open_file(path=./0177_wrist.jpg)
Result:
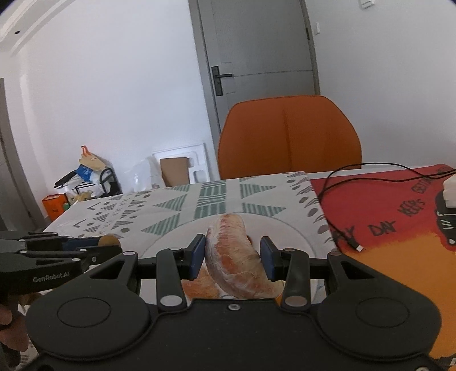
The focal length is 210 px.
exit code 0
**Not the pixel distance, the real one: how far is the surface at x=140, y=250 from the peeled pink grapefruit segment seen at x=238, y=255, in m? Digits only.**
0.249

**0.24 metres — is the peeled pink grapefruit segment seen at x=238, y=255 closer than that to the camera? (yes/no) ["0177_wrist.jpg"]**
yes

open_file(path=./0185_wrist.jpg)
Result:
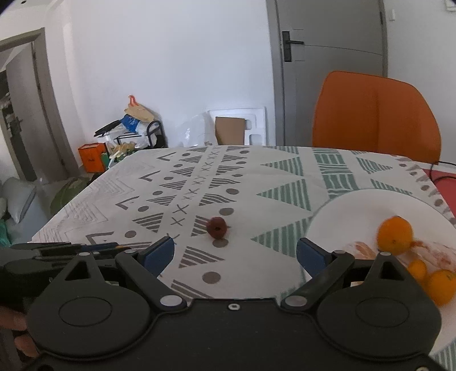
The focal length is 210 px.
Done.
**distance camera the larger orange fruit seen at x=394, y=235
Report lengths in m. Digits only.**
0.165

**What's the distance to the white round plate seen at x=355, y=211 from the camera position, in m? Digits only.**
0.214

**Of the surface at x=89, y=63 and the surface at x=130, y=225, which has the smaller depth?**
surface at x=130, y=225

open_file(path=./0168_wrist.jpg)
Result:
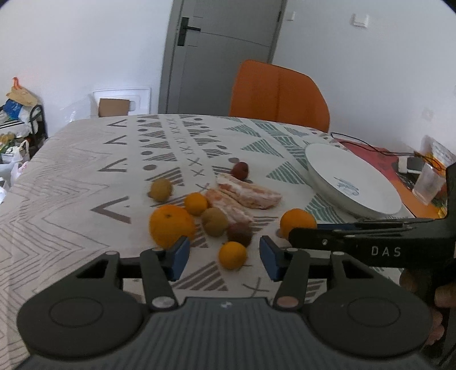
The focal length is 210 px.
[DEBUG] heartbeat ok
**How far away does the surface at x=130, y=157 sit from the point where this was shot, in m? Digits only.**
0.285

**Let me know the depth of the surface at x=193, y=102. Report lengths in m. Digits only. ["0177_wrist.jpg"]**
1.526

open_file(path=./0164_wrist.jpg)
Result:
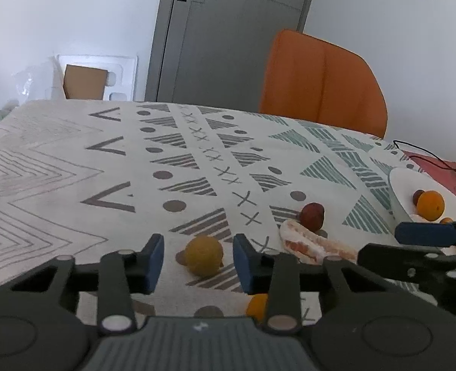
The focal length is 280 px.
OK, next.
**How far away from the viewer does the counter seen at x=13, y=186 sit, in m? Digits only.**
0.189

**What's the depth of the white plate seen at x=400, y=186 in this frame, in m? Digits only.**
0.324

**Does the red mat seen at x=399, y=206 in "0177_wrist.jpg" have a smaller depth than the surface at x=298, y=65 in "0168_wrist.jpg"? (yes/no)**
yes

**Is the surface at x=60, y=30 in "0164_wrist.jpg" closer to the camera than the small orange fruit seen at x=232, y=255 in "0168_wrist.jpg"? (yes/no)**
no

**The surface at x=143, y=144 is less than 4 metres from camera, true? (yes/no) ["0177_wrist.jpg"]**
yes

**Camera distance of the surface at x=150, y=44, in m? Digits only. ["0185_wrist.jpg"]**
1.388

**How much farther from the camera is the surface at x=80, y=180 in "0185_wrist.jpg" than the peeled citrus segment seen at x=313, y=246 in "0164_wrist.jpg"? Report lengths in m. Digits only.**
1.866

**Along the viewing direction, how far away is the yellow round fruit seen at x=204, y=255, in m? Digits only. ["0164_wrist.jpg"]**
0.175

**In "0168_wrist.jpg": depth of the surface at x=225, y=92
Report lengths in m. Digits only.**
1.609

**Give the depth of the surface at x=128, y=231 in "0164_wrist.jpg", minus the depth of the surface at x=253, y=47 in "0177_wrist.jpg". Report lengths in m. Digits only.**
-1.126

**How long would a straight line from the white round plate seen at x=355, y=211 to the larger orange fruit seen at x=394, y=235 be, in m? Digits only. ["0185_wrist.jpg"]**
0.057

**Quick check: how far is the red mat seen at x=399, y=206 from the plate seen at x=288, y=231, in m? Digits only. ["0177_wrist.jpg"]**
0.241

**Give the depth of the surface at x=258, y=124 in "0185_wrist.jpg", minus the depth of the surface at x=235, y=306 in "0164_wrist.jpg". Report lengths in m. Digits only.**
1.420

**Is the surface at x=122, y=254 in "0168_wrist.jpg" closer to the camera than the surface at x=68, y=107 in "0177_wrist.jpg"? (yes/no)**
yes

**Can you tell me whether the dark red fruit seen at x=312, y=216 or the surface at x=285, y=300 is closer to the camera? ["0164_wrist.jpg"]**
surface at x=285, y=300

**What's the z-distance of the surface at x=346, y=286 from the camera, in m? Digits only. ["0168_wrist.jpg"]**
0.061

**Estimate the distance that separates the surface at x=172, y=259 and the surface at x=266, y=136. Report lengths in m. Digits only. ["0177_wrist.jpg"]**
0.644

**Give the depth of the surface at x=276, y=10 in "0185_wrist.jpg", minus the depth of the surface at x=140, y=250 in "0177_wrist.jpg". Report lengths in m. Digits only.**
0.762

